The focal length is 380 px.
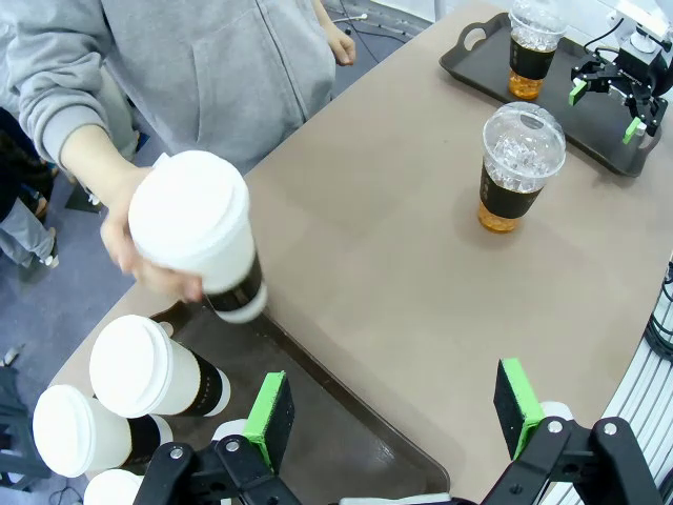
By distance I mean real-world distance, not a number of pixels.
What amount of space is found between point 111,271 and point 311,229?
1.558 metres

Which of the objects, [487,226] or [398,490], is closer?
[398,490]

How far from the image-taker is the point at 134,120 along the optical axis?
2.109m

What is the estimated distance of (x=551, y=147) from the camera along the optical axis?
0.327 meters

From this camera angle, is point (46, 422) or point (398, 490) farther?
point (398, 490)

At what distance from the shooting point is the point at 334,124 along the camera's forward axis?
23.01 inches

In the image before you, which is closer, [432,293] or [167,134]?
[432,293]

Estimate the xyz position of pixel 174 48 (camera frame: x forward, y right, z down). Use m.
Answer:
(0.438, -0.224, -0.289)

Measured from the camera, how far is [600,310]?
39.7cm

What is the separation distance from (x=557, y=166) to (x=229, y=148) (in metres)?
0.499

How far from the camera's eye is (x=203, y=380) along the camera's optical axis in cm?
35.1

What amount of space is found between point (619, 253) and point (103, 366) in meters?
0.617

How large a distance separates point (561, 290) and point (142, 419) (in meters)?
0.518

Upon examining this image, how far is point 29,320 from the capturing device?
1.611m

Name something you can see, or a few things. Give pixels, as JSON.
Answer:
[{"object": "dark sleeve", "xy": [239, 290]}]

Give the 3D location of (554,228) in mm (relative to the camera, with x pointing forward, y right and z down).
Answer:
(454, 294, -39)

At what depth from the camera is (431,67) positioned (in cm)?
61.4

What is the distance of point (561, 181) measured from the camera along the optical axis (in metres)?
0.481
